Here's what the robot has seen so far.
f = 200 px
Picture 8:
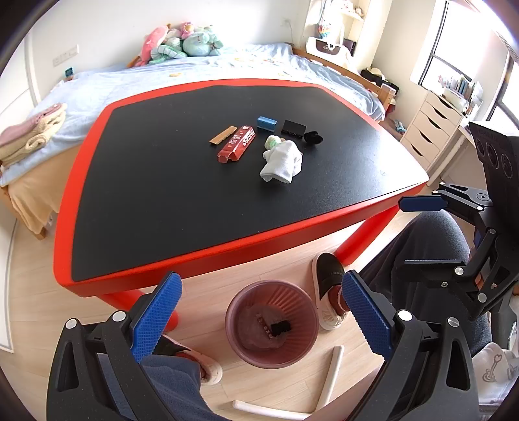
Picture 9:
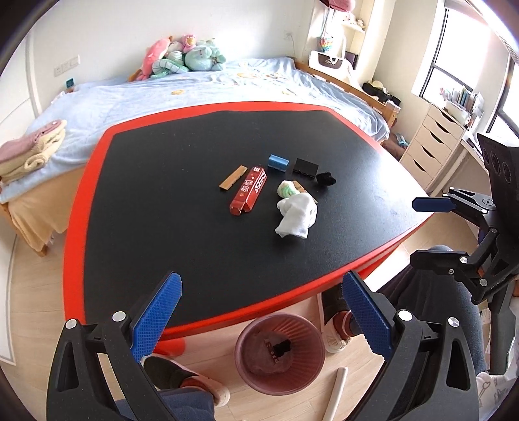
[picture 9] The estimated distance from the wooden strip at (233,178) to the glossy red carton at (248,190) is 4.3 cm.
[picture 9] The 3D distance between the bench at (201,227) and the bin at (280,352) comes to 50.8 cm.
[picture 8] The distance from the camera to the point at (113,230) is 18.0 cm.
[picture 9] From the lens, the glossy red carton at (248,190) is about 26.6 cm away.
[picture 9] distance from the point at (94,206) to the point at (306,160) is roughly 37.7 cm
